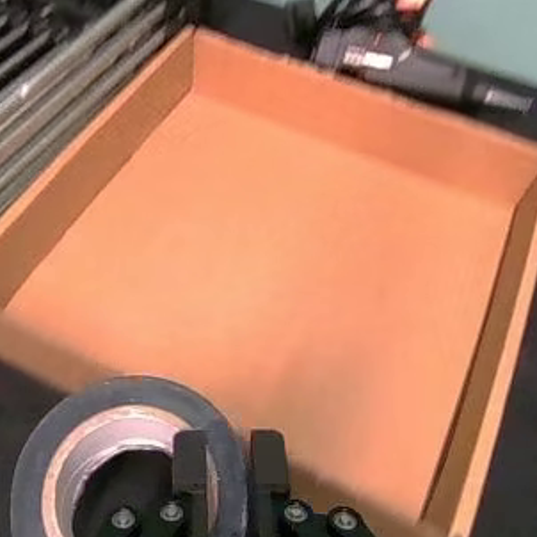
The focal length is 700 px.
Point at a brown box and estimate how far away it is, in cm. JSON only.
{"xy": [292, 240], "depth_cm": 33.7}
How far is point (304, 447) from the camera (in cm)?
26.8
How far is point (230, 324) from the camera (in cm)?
30.3
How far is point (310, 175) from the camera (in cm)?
36.8
